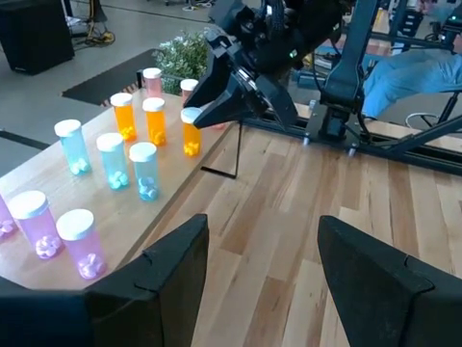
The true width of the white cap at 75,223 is 27 mm.
